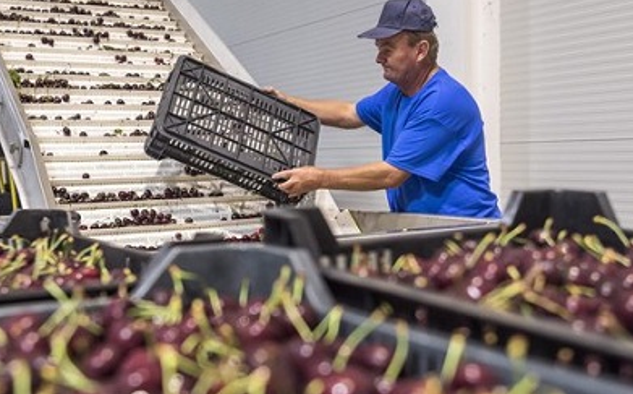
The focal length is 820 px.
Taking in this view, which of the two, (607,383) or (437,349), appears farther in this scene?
(437,349)

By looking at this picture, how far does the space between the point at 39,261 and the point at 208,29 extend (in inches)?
190

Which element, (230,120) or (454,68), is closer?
(230,120)

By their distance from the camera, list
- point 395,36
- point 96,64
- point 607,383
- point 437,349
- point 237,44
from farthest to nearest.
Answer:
point 237,44 > point 96,64 > point 395,36 > point 437,349 > point 607,383

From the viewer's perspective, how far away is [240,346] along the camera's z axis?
3.72 ft

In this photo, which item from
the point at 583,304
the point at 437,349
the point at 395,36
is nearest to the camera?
the point at 437,349

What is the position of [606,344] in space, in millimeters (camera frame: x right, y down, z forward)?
(338, 172, 951)

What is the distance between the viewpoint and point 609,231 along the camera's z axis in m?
1.94

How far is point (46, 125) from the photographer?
16.1ft

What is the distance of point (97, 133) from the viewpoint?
5046 mm

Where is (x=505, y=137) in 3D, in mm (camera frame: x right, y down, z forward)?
(1128, -356, 4894)

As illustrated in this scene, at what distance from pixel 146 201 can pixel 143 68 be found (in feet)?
5.63

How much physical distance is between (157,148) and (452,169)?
4.39ft

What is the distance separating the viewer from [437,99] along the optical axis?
3.30 meters

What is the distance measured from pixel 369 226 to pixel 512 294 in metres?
2.25

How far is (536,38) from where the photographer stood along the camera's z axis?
4.65 meters

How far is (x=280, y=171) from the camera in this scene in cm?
369

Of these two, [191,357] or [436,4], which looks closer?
[191,357]

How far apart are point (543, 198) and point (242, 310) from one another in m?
1.01

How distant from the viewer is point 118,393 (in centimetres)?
89

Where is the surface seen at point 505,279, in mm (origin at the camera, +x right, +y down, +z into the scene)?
(339, 148, 1460)

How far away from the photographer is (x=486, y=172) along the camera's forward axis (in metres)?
3.47

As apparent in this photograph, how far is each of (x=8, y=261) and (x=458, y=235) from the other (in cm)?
110
